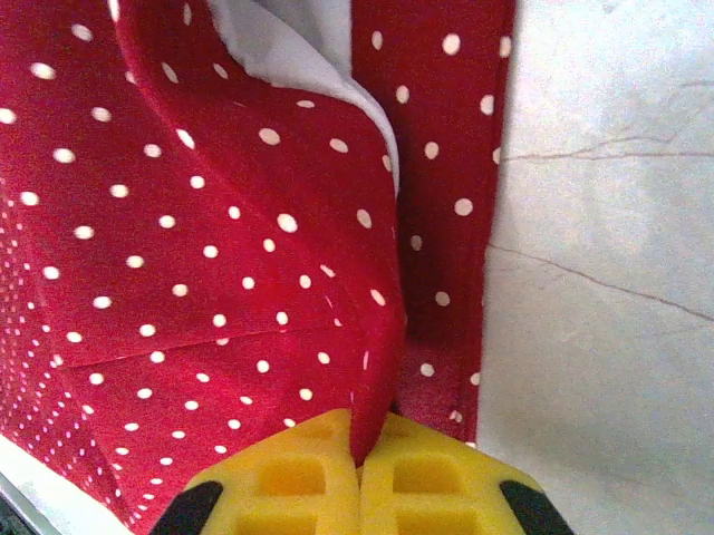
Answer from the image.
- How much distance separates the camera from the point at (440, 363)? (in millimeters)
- 97 mm
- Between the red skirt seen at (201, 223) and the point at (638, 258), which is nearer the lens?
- the point at (638, 258)
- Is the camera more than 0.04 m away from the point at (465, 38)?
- yes
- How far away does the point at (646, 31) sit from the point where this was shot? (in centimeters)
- 6.4 cm
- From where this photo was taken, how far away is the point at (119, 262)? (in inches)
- 4.3 in
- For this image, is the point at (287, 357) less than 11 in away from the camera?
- yes
